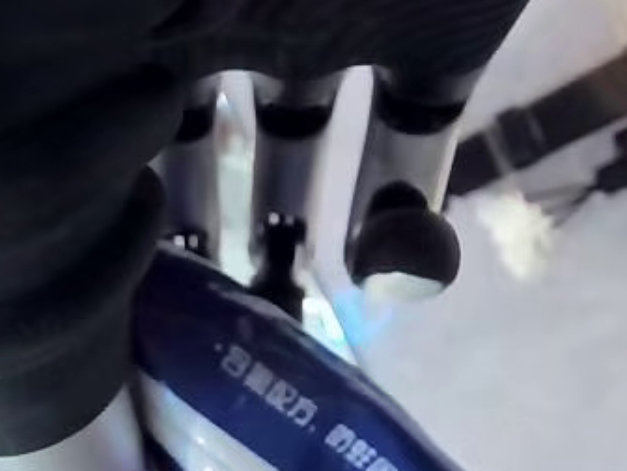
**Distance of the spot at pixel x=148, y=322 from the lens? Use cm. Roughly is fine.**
10 cm

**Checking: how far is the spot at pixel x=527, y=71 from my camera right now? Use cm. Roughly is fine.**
54 cm

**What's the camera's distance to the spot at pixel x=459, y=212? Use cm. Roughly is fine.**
57 cm

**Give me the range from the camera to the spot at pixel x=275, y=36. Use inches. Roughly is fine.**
3 in

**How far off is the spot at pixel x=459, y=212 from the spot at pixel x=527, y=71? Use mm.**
128 mm

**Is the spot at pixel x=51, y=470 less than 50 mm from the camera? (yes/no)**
no

